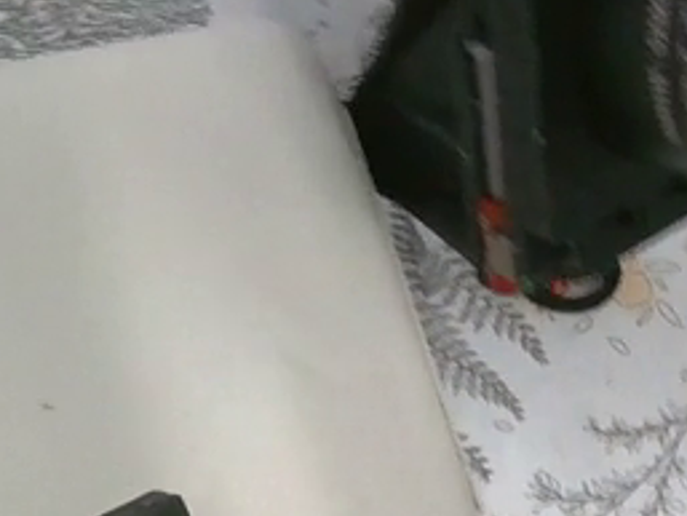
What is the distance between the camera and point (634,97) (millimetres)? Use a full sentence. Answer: Point (634,97) has a depth from the camera of 174 mm.
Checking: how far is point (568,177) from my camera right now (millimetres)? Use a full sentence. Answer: Seen from the camera, point (568,177) lies at a depth of 187 mm.
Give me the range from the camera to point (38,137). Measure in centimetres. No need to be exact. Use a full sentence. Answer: Along the camera's viewing axis, point (38,137) is 24 cm out.
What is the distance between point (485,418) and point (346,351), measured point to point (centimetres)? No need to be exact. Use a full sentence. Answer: Point (485,418) and point (346,351) are 7 cm apart.
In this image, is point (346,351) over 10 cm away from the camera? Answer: Yep
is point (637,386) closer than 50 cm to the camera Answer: Yep
